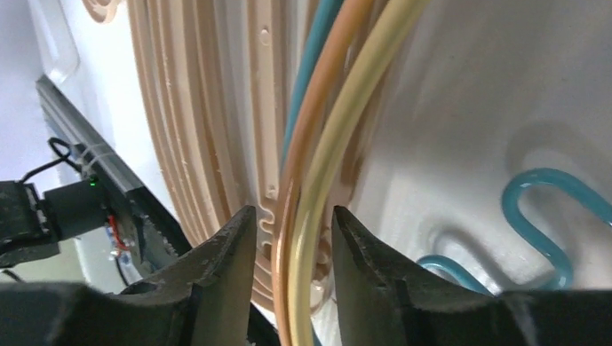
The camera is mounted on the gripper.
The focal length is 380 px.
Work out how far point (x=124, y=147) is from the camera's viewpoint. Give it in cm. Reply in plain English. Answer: That's 38.7 centimetres.
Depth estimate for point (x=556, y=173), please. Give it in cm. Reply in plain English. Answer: It's about 10.7 centimetres away.
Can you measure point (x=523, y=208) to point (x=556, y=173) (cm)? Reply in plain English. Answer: That's roughly 1.5 centimetres.
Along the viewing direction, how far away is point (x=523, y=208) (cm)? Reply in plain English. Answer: 11.7 centimetres from the camera.
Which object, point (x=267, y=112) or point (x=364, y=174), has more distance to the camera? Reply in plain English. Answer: Point (x=267, y=112), by depth.
